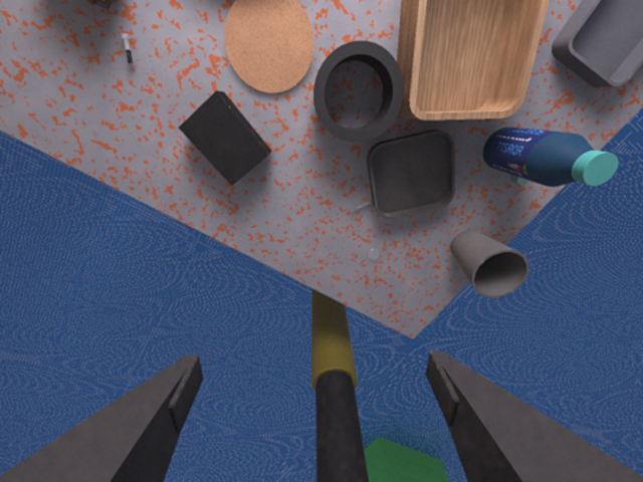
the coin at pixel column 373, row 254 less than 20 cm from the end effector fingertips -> no
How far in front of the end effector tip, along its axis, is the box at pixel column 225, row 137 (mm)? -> 293 mm
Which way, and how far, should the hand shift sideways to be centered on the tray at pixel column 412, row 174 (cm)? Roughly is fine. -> 14 cm right
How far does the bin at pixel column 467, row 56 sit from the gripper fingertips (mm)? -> 399 mm
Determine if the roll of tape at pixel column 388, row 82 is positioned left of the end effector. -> no
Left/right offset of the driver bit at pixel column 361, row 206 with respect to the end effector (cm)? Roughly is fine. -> 7 cm right
